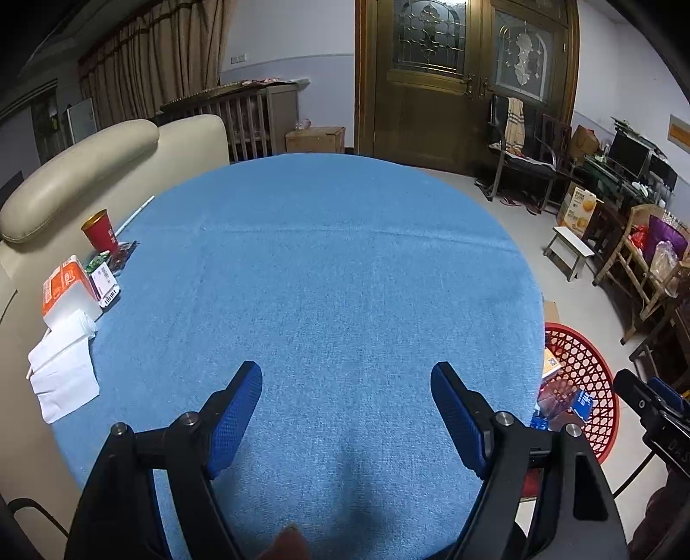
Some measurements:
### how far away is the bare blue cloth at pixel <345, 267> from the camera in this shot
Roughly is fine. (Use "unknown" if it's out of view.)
33 cm.

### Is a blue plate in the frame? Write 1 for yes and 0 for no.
0

